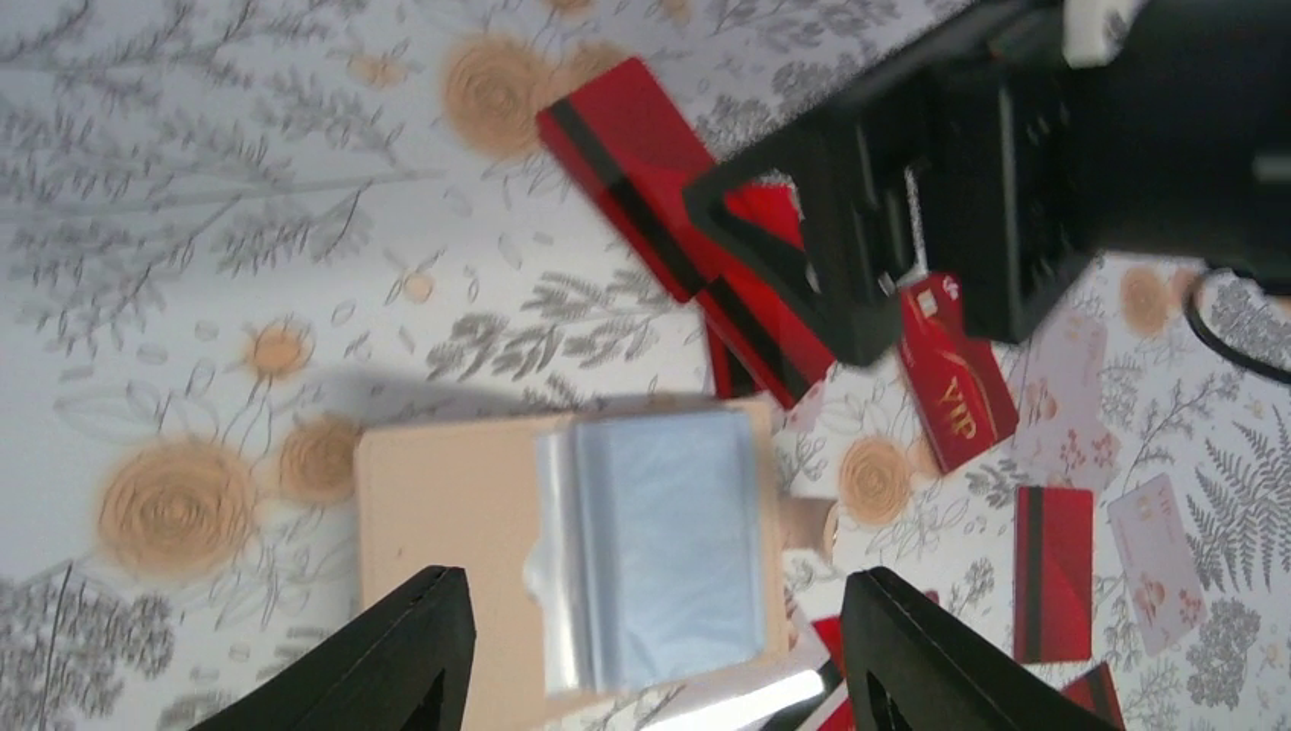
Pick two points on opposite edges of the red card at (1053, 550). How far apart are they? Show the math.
Real span ~ 8.5 cm
Edge pixels: (1053, 488), (1053, 661)
Apparent span = 661 - 488 = 173 px
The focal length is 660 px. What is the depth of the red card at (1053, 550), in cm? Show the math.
Distance from the camera = focal length * real span / apparent span = 660 * 8.5 / 173 = 32.4 cm
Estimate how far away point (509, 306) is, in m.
0.238
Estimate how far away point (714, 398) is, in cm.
26.5
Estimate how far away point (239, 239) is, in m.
0.208
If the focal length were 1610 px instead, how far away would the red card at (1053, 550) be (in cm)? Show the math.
Distance from the camera = focal length * real span / apparent span = 1610 * 8.5 / 173 = 79.1 cm
